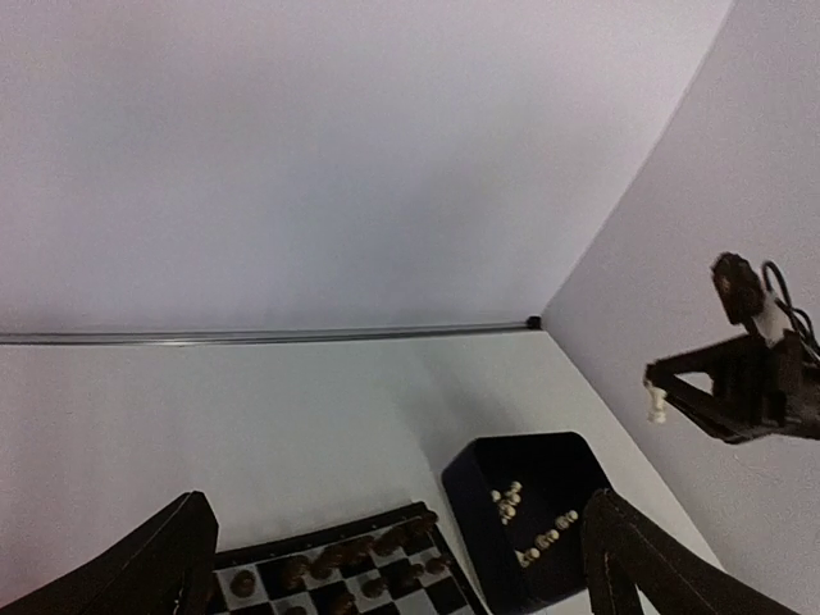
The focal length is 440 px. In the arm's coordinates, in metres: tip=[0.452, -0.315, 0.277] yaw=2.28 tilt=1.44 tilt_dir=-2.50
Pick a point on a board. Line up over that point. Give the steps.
Board: pixel (433, 595)
Spot straight below the gripper: below the picture
Offset right in the picture ≈ 0.148 m
Offset up in the picture ≈ 0.074 m
Picture right, in the arm's axes = (cos(yaw), sin(yaw)) = (cos(2.28), sin(2.28)) = (-0.651, 0.759)
Picture up, in the arm's axes = (-sin(yaw), cos(yaw)) = (-0.759, -0.651)
Move = offset right × picture right + offset up × picture up = 0.148 × (-0.651, 0.759) + 0.074 × (-0.759, -0.651) = (-0.153, 0.064) m
New position = tip + move = (0.452, -0.315) + (-0.153, 0.064) = (0.299, -0.251) m
Distance to move = √((-0.153)² + 0.064²) = 0.166 m
Lined up already (within 0.02 m)? 0.166 ≥ 0.02, so no
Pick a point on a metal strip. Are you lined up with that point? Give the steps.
Metal strip: pixel (244, 338)
Spot straight below the gripper: below the picture
Offset right in the picture ≈ -0.074 m
Offset up in the picture ≈ 0.339 m
Picture right, in the arm's axes = (cos(yaw), sin(yaw)) = (cos(2.28), sin(2.28)) = (-0.651, 0.759)
Picture up, in the arm's axes = (-sin(yaw), cos(yaw)) = (-0.759, -0.651)
Move = offset right × picture right + offset up × picture up = -0.074 × (-0.651, 0.759) + 0.339 × (-0.759, -0.651) = (-0.209, -0.277) m
New position = tip + move = (0.452, -0.315) + (-0.209, -0.277) = (0.243, -0.592) m
Distance to move = √((-0.209)² + (-0.277)²) = 0.347 m
Lined up (within 0.02 m)? 0.347 ≥ 0.02, so no
